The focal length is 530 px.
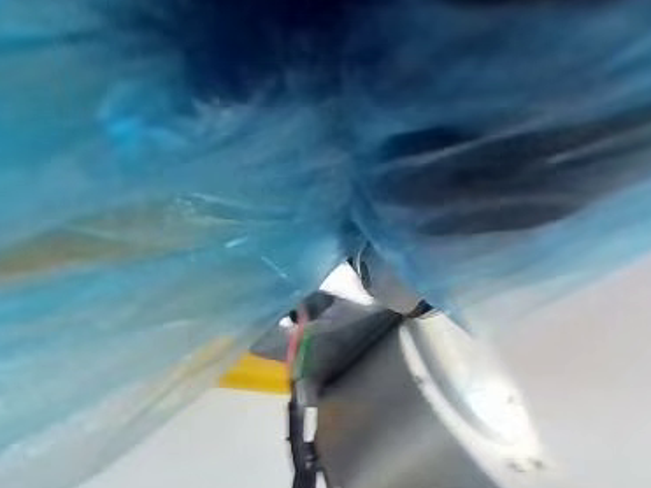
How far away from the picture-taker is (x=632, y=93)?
4.8cm

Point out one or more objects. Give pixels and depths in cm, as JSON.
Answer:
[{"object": "blue bag", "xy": [90, 209], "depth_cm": 6.6}]

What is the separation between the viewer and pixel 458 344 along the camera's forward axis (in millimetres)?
173

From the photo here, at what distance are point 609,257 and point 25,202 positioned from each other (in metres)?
0.069

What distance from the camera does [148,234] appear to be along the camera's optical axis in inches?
2.80

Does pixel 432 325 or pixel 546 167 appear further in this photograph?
pixel 432 325

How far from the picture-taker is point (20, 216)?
0.062 meters

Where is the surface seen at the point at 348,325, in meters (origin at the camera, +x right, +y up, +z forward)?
(0.008, -0.025, 0.166)

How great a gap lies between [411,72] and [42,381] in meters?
0.062

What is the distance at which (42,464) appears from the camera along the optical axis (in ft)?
0.304

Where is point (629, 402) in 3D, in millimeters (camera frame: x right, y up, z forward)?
(220, -116, 366)

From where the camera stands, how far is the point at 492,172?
0.060 metres

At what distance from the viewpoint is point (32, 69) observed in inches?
2.17

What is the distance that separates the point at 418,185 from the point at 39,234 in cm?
4.4

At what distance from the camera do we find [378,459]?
174mm

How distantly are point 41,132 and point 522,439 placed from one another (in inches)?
6.34

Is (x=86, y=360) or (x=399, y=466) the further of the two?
(x=399, y=466)

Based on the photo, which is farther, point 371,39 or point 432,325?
point 432,325
